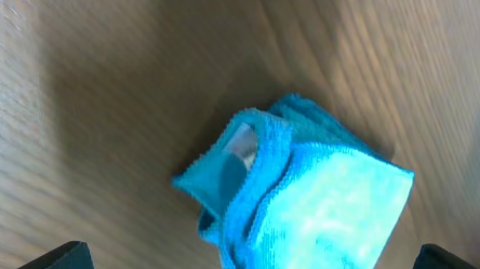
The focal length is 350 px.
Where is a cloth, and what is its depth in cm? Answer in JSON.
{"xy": [301, 194], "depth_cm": 18.4}
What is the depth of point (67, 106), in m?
0.153
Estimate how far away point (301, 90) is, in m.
0.224
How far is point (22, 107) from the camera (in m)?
0.144
